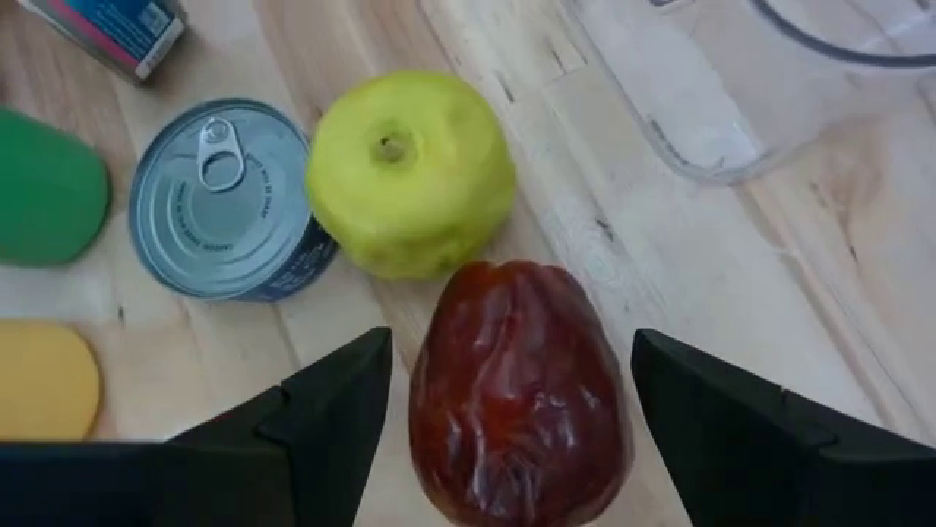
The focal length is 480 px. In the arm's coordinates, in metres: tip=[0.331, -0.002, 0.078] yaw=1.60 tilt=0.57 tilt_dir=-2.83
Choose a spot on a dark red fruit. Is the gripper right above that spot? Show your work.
Dark red fruit: at (515, 394)
Going straight down, the gripper lands at: (520, 349)
Offset right in the picture ≈ -0.001 m
Offset up in the picture ≈ -0.012 m
Picture right, in the arm's axes = (cos(yaw), sin(yaw)) = (cos(1.60), sin(1.60)) = (-0.029, 1.000)
Picture up, in the arm's axes = (-sin(yaw), cos(yaw)) = (-1.000, -0.029)
Move = offset right × picture right + offset up × picture up = -0.001 × (-0.029, 1.000) + (-0.012) × (-1.000, -0.029) = (0.012, -0.001) m
Goal = tip + move = (0.331, -0.002) + (0.012, -0.001) = (0.343, -0.003) m
Length of the move = √(0.012² + (-0.001)²) = 0.012 m
Lined up (within 0.02 m)? 0.012 < 0.02, so yes
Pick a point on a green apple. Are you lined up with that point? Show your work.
Green apple: at (411, 174)
Going straight down, the gripper lands at: (520, 349)
Offset right in the picture ≈ -0.034 m
Offset up in the picture ≈ 0.054 m
Picture right, in the arm's axes = (cos(yaw), sin(yaw)) = (cos(1.60), sin(1.60)) = (-0.029, 1.000)
Picture up, in the arm's axes = (-sin(yaw), cos(yaw)) = (-1.000, -0.029)
Move = offset right × picture right + offset up × picture up = -0.034 × (-0.029, 1.000) + 0.054 × (-1.000, -0.029) = (-0.053, -0.036) m
Goal = tip + move = (0.331, -0.002) + (-0.053, -0.036) = (0.278, -0.038) m
Length of the move = √((-0.053)² + (-0.036)²) = 0.064 m
Lined up (within 0.02 m)? 0.064 ≥ 0.02, so no
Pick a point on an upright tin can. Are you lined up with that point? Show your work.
Upright tin can: at (224, 198)
Going straight down, the gripper lands at: (520, 349)
Offset right in the picture ≈ -0.126 m
Offset up in the picture ≈ 0.062 m
Picture right, in the arm's axes = (cos(yaw), sin(yaw)) = (cos(1.60), sin(1.60)) = (-0.029, 1.000)
Picture up, in the arm's axes = (-sin(yaw), cos(yaw)) = (-1.000, -0.029)
Move = offset right × picture right + offset up × picture up = -0.126 × (-0.029, 1.000) + 0.062 × (-1.000, -0.029) = (-0.058, -0.128) m
Goal = tip + move = (0.331, -0.002) + (-0.058, -0.128) = (0.273, -0.130) m
Length of the move = √((-0.058)² + (-0.128)²) = 0.141 m
Lined up (within 0.02 m)? 0.141 ≥ 0.02, so no
